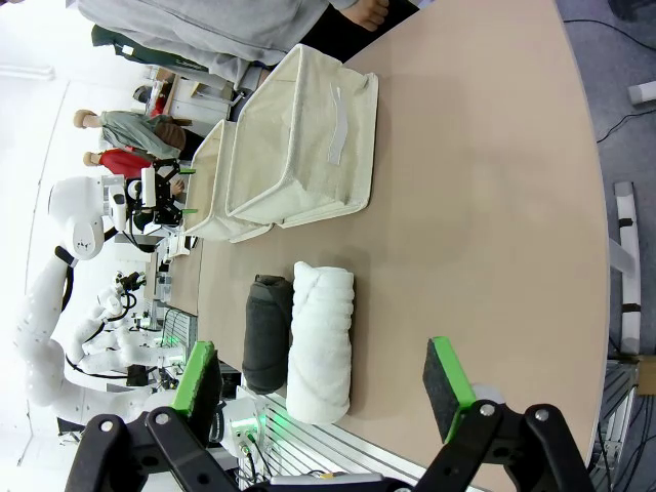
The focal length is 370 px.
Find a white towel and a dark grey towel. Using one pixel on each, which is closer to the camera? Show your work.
White towel: at (320, 353), depth: about 45.9 cm
Dark grey towel: at (270, 301), depth: about 61.3 cm
Depths: 45.9 < 61.3
Closer: white towel
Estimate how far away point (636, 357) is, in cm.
75.2
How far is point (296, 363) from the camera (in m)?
0.469
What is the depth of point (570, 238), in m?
0.269
